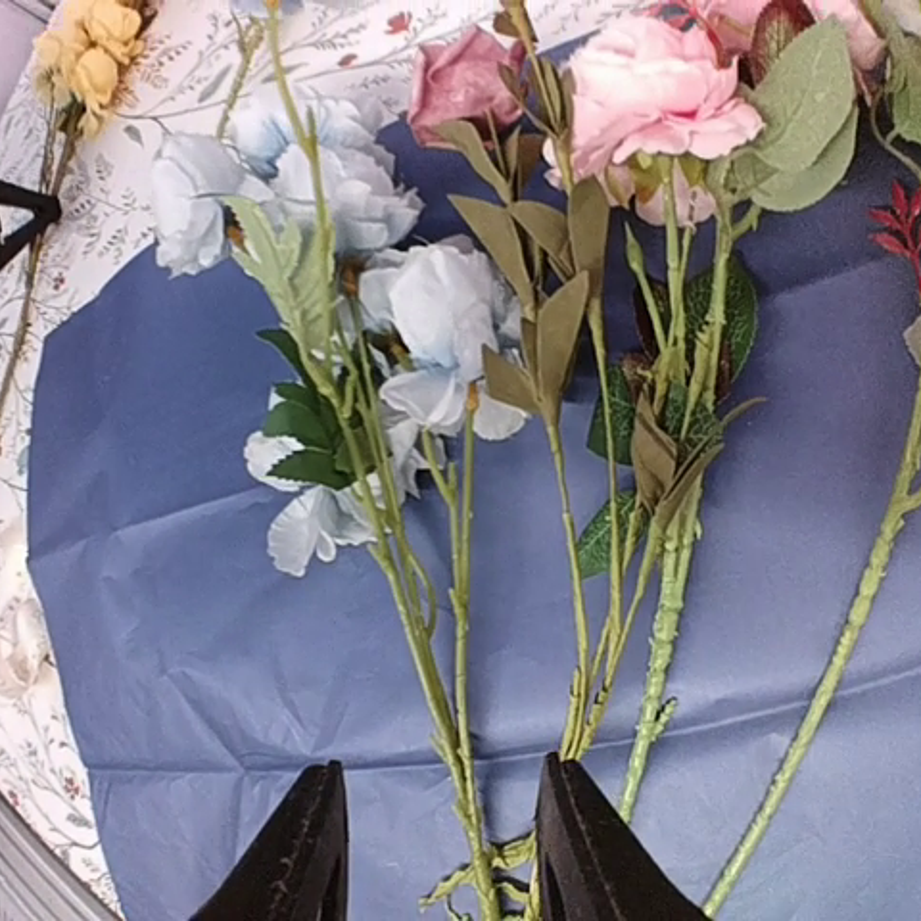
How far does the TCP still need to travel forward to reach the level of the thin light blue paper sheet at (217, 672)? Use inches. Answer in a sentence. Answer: Along where the gripper points, the separation between its tips and the thin light blue paper sheet at (217, 672) is 5.6 in.
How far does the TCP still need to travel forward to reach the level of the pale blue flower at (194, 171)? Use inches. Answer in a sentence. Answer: Along where the gripper points, the separation between its tips and the pale blue flower at (194, 171) is 7.0 in.
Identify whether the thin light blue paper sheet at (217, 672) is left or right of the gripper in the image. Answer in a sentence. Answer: The thin light blue paper sheet at (217, 672) lies to the gripper's left.
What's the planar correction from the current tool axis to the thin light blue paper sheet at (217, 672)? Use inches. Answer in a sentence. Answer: Aligning the claw with the thin light blue paper sheet at (217, 672) in the end effector's frame takes 3.8 in left and 4.5 in down.
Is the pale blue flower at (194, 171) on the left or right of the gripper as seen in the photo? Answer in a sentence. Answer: Horizontally, the pale blue flower at (194, 171) is offset from the gripper to the left.
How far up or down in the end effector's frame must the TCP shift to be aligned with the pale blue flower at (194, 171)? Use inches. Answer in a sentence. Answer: For the arm to point straight at the pale blue flower at (194, 171), its up/down shift in the gripper's frame is 3.6 in up.
